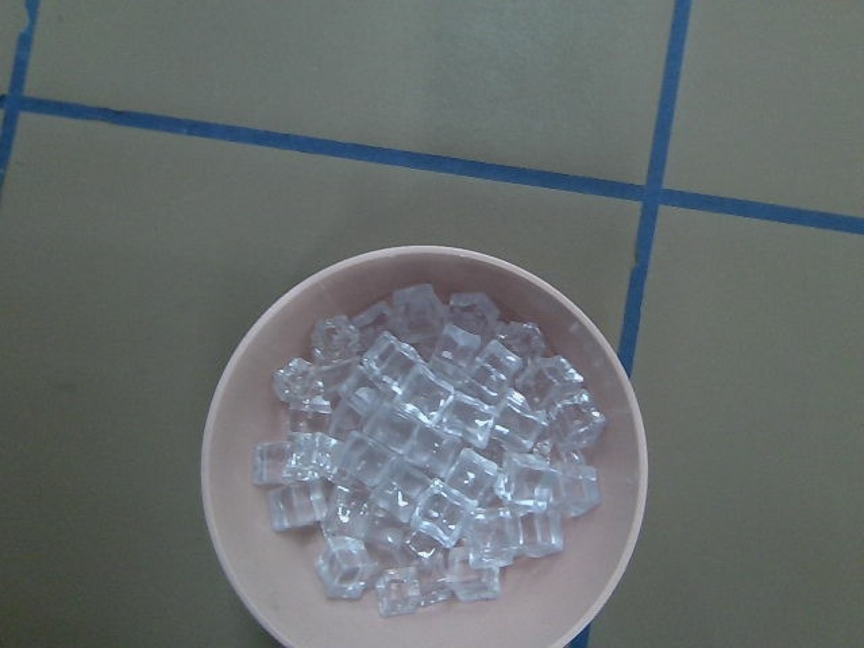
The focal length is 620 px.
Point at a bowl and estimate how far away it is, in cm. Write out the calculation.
Pixel: (556, 593)
Edges: (203, 446), (644, 446)
Apparent span = 644 - 203 = 441 px
Physical span ≈ 19.9 cm
Depth = focal length × physical span / apparent span = 620 × 19.9 / 441 = 28.0 cm
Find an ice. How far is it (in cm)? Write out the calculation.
Pixel: (346, 567)
Edges: (320, 557), (369, 580)
Apparent span = √((369 - 320)² + (580 - 557)²) = 54 px
Physical span ≈ 2.8 cm
Depth = focal length × physical span / apparent span = 620 × 2.8 / 54 = 32.1 cm
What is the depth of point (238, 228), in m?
0.387
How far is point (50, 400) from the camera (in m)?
0.389
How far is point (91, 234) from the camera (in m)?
0.391
